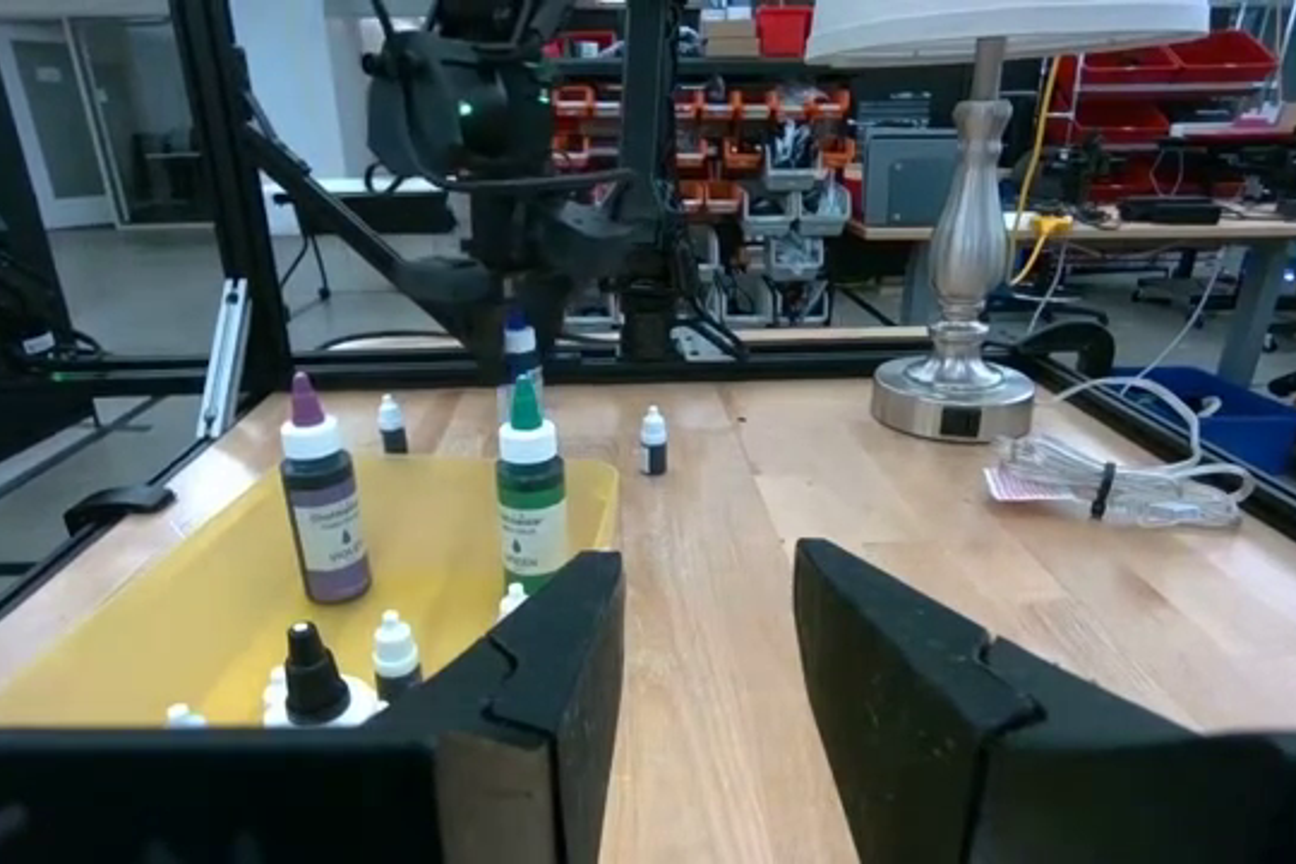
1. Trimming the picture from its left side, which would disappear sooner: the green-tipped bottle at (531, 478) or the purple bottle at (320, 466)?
The purple bottle
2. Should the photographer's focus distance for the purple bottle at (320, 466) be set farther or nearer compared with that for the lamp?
Nearer
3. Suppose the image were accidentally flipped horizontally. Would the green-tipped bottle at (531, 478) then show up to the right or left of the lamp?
Right
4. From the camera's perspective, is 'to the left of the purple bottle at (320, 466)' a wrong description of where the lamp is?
Yes
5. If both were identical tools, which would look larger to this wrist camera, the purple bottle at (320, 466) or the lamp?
The purple bottle
